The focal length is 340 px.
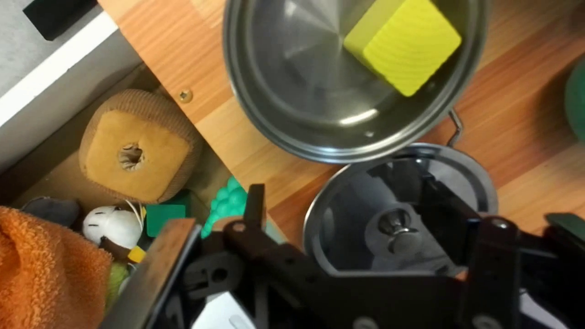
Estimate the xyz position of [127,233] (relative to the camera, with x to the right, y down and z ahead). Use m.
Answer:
(-0.127, 0.053, 0.259)

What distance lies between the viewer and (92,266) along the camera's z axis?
0.239 meters

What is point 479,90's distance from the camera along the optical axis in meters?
0.165

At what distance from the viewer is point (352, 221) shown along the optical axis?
0.176m

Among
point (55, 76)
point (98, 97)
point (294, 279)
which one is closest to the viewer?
point (294, 279)

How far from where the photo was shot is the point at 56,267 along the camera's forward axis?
0.215 meters

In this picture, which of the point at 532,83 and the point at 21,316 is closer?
the point at 532,83

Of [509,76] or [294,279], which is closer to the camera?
[294,279]

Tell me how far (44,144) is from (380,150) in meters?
0.267

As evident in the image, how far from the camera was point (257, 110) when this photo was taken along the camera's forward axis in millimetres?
145

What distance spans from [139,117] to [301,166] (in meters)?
0.110

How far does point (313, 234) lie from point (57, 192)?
230 millimetres

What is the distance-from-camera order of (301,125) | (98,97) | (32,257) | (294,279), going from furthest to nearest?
(98,97) → (32,257) → (301,125) → (294,279)

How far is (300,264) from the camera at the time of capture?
0.092 m

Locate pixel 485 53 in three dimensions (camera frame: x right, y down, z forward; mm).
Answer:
(93, -54, 161)

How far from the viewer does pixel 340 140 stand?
0.155 meters

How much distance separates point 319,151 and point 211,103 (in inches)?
2.51

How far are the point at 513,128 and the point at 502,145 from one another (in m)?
0.010

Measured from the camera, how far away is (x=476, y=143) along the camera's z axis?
172 millimetres

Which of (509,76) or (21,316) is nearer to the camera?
(509,76)

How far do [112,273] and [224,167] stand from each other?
0.380ft

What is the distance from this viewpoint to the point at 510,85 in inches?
6.46

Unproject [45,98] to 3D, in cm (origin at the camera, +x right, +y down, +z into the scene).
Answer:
(-14.6, -4.0, 19.9)
